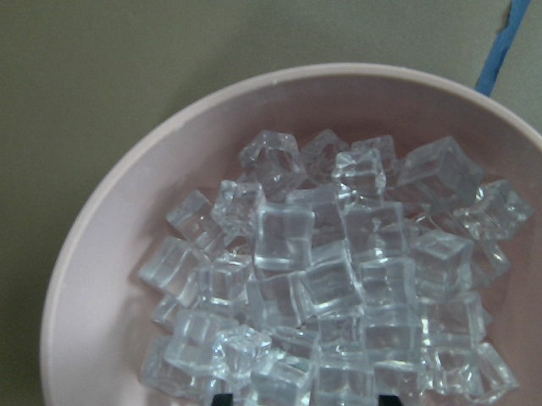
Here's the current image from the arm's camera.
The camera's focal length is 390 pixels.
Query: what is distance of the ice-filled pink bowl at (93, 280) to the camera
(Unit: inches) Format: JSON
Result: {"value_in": 5.7}
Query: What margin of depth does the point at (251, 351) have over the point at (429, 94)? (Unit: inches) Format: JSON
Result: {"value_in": 1.4}
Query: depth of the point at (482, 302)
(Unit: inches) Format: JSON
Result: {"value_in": 7.5}
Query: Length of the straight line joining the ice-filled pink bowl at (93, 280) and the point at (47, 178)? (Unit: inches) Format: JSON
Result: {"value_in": 3.9}
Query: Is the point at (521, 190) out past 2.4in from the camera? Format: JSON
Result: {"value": true}
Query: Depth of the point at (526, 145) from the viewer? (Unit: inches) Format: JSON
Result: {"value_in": 5.1}
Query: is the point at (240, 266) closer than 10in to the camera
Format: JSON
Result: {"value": true}
